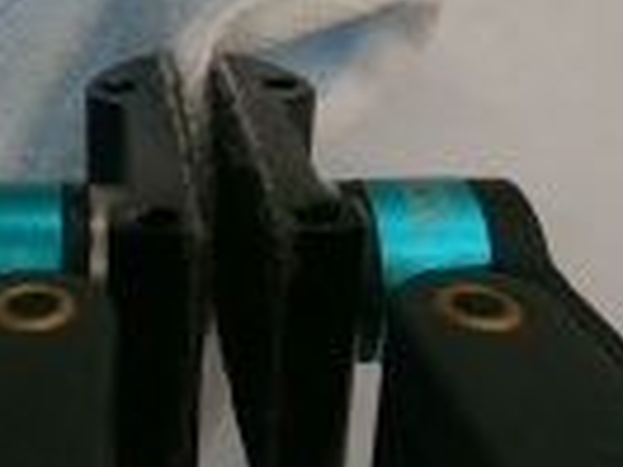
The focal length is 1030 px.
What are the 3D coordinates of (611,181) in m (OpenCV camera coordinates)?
(0.038, -0.007, 0.147)

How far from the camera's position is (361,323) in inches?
3.21

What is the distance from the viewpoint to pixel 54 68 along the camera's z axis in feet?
0.39

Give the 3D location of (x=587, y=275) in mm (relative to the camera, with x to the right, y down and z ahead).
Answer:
(33, 5, 141)

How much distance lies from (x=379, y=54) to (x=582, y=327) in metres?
0.07

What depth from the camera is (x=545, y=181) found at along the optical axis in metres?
0.15

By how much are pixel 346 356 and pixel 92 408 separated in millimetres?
26

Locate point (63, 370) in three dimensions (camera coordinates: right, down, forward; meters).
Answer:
(-0.015, 0.008, 0.062)

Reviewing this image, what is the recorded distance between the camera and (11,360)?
0.204ft

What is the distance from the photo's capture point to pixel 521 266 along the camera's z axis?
0.08 meters

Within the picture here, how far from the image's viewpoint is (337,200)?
7.9cm

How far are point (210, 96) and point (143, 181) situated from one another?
0.02 m

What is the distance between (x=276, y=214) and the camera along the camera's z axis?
0.256 feet

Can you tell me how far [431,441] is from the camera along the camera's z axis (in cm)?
6.8

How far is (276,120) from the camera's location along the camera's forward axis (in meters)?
0.09

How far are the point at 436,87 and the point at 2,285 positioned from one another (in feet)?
0.30
